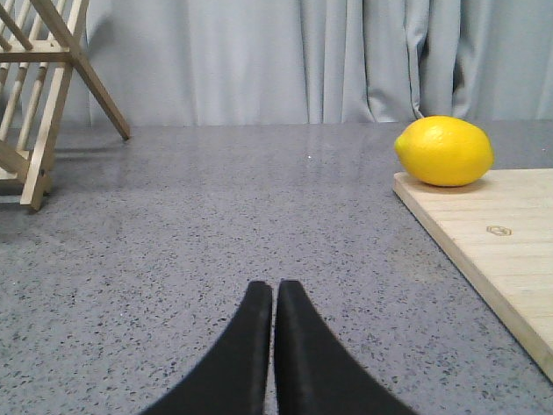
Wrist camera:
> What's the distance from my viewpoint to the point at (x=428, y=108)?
29.8 inches
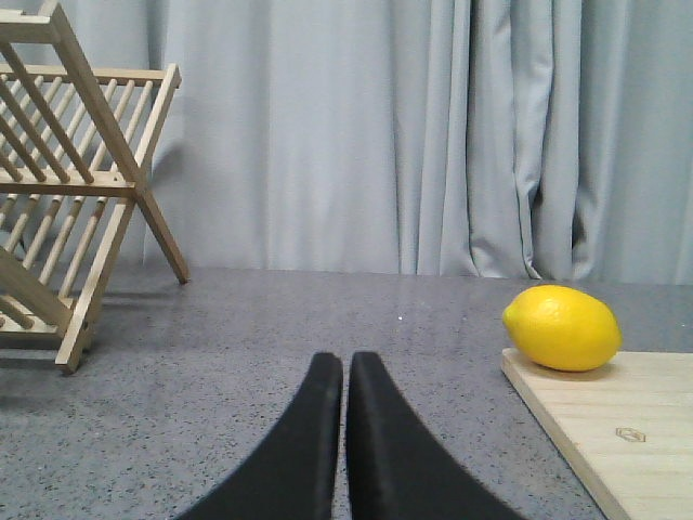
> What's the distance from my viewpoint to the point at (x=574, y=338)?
15.4 inches
